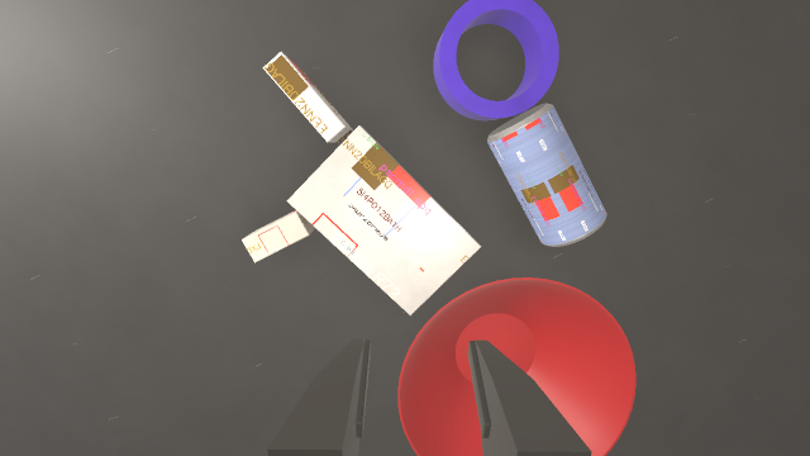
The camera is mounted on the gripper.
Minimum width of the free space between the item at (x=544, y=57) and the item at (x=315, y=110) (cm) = 9
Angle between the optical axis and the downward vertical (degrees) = 11
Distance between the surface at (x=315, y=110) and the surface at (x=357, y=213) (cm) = 10
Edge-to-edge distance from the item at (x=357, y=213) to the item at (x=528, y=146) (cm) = 6
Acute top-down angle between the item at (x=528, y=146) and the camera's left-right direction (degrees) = 60
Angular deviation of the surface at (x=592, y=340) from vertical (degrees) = 36
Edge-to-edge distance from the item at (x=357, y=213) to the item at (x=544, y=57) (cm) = 8
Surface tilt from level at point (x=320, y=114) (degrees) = 0
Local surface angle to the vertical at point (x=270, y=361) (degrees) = 90
